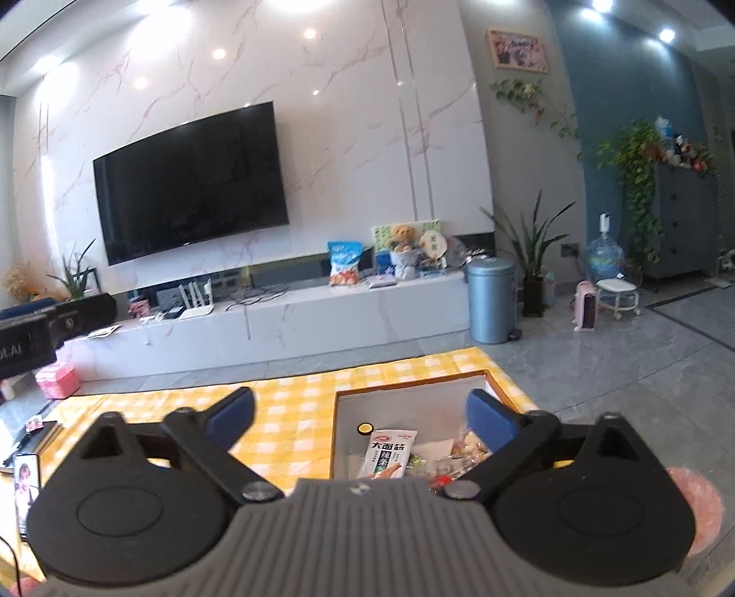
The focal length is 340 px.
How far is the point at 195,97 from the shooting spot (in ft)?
4.928

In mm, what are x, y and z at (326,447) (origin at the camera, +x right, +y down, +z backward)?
(-55, 211, -494)

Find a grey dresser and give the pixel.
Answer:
[685,221]

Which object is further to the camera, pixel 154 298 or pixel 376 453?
pixel 154 298

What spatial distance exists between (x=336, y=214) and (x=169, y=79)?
4.411 ft

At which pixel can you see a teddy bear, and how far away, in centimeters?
(403, 237), 179.1 centimeters

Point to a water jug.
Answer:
(604,262)

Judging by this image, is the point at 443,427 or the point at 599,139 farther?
the point at 599,139

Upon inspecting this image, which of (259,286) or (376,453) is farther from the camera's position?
(259,286)

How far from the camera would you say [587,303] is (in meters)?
1.483

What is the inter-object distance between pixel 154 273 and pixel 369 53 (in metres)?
1.779

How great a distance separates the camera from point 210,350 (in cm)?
167.0

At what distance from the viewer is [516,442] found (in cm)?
7.2

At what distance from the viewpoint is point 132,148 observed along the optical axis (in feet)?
4.822

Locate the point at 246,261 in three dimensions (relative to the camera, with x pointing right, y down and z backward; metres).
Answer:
(-0.640, -0.265, -1.823)

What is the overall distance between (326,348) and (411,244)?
700mm

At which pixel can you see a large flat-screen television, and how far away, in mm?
(191,184), 1579 mm

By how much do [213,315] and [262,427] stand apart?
48.30 inches

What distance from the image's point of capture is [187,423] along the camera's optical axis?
7.8 centimetres

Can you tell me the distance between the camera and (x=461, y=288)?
1.701 meters

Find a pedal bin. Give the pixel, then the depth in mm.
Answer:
(490, 299), 1551 mm

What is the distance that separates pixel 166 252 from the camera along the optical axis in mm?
1749
